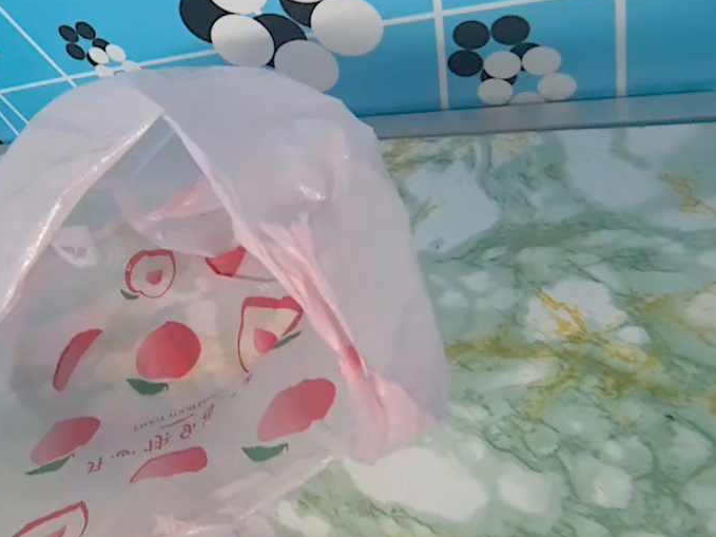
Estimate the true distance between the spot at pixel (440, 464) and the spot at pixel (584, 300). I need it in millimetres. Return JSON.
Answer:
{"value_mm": 127}
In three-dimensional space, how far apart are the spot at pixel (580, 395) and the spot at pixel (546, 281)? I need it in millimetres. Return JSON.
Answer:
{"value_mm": 73}
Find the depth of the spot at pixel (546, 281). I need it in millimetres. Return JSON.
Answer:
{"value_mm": 491}
